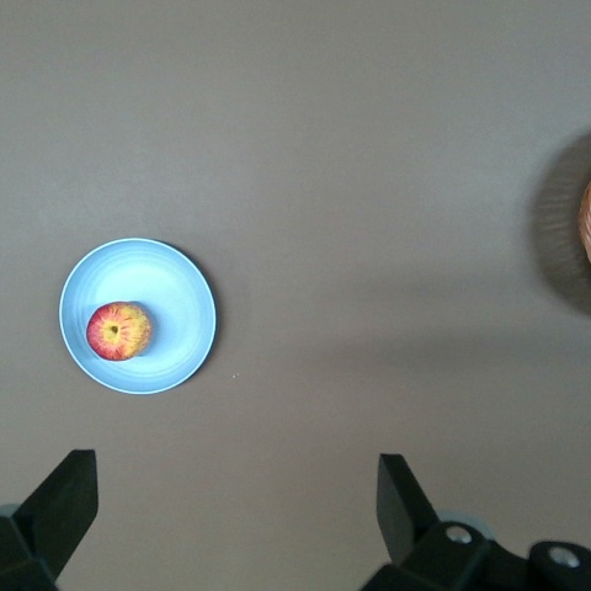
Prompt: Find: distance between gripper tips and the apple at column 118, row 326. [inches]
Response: 17.2

